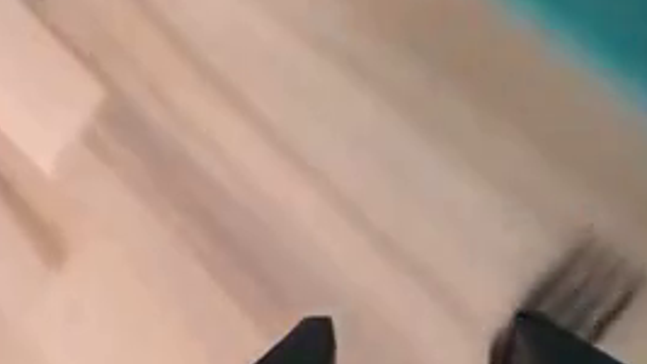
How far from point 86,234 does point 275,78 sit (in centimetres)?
9.3

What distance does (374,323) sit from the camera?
0.808 feet

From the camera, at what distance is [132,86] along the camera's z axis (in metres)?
0.290

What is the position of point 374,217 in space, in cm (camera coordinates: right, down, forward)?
(1.7, 1.1, 24.9)

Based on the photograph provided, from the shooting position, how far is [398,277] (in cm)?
24.4

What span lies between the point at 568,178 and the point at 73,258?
0.180 meters

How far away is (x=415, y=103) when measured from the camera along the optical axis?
247mm

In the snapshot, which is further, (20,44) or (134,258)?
(20,44)

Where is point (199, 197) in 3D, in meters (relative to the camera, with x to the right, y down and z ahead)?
(-0.042, 0.006, 0.275)

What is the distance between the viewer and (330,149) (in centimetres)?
25.7

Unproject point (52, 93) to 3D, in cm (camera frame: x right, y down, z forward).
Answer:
(-10.3, -3.3, 30.4)

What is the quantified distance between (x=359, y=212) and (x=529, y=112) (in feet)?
0.201

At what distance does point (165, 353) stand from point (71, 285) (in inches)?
1.88

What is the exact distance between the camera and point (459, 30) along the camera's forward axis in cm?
24.3

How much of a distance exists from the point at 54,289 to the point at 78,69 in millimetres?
83

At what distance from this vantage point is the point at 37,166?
0.304 m

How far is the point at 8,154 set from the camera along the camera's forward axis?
311 millimetres

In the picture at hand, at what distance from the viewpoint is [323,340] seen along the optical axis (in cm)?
9.6

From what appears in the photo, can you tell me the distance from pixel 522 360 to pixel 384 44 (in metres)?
0.168
